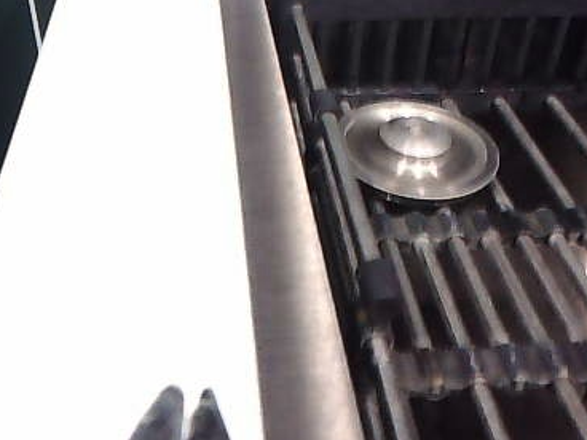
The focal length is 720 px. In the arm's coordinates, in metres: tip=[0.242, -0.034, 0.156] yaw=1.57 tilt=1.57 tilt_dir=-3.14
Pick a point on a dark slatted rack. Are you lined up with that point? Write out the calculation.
Dark slatted rack: pixel (533, 282)
Going straight down, the gripper lands: below the image
Gap right in the image ≈ 0.128 m
Gap up in the image ≈ 0.189 m
Image right, in the arm's axes = (cos(yaw), sin(yaw)) = (cos(1.57), sin(1.57)) = (0.001, 1.000)
Image up, in the arm's axes = (-sin(yaw), cos(yaw)) = (-1.000, 0.001)
Move = gap right × image right + gap up × image up = 0.128 × (0.001, 1.000) + 0.189 × (-1.000, 0.001) = (-0.189, 0.128) m
New position = tip + move = (0.242, -0.034) + (-0.189, 0.128) = (0.053, 0.094) m
Length of the move = √((-0.189)² + 0.128²) = 0.228 m
Lined up (within 0.02 m)? 0.228 ≥ 0.02, so no
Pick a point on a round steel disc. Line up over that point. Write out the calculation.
Round steel disc: pixel (417, 147)
Going straight down, the gripper lands: below the image
Gap right in the image ≈ 0.085 m
Gap up in the image ≈ 0.253 m
Image right, in the arm's axes = (cos(yaw), sin(yaw)) = (cos(1.57), sin(1.57)) = (0.001, 1.000)
Image up, in the arm's axes = (-sin(yaw), cos(yaw)) = (-1.000, 0.001)
Move = gap right × image right + gap up × image up = 0.085 × (0.001, 1.000) + 0.253 × (-1.000, 0.001) = (-0.253, 0.085) m
New position = tip + move = (0.242, -0.034) + (-0.253, 0.085) = (-0.011, 0.051) m
Length of the move = √((-0.253)² + 0.085²) = 0.267 m
Lined up before moving (within 0.02 m)? 0.267 ≥ 0.02, so no
